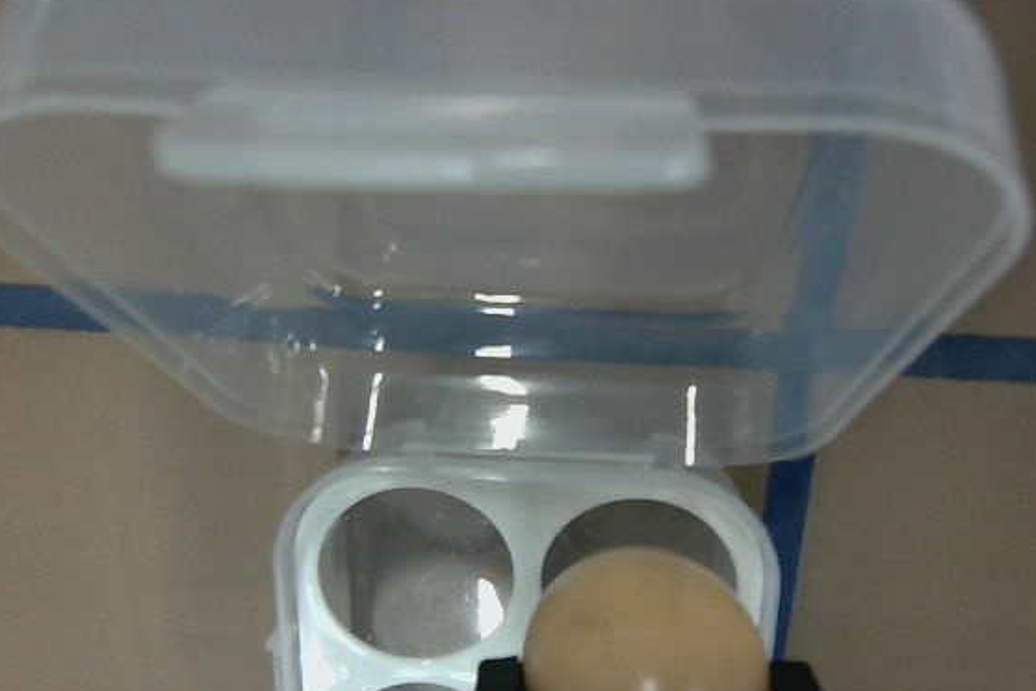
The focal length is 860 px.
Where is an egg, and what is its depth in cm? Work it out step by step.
Position in the image: (643, 656)
Endpoints: (526, 682), (767, 682)
Size in the image = 767 − 526 = 241 px
Physical size ≈ 3.8 cm
Distance from the camera = focal length × physical size ÷ size in the image = 860 × 3.8 ÷ 241 = 13.6 cm
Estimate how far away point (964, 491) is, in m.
0.208
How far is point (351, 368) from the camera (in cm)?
20.3
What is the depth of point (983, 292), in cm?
19.2
